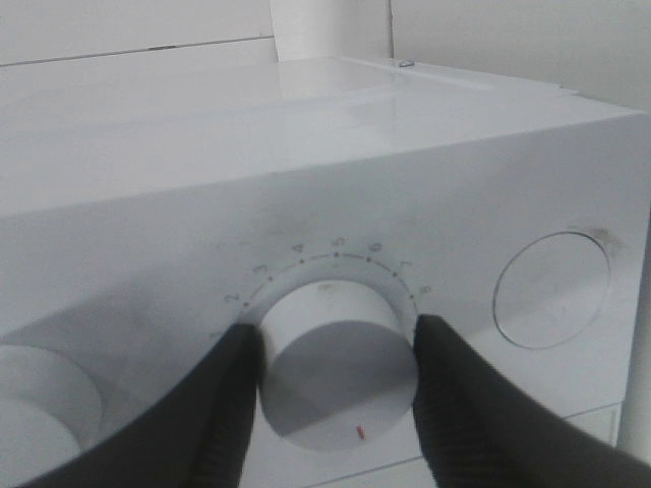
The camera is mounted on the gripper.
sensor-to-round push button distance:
5 in
